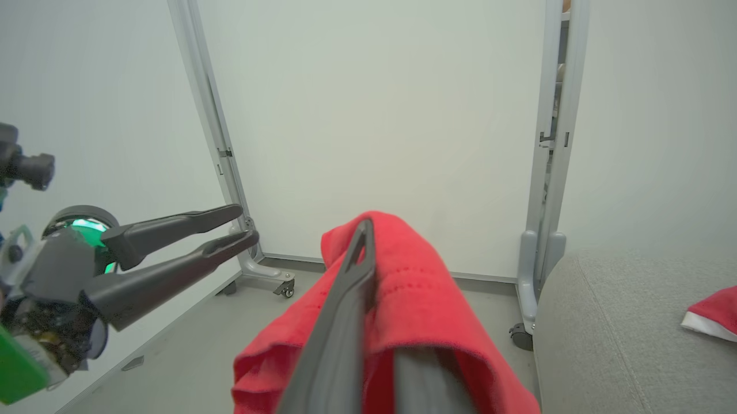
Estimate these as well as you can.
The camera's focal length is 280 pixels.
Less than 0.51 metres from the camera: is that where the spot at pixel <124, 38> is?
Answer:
No.
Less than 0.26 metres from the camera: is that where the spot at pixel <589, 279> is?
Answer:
No.
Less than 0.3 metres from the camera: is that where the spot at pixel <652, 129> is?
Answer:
No.
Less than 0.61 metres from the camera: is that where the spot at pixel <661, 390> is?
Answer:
Yes.
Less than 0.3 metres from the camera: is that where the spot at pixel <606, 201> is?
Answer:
No.
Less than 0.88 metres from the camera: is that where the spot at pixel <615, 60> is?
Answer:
Yes.
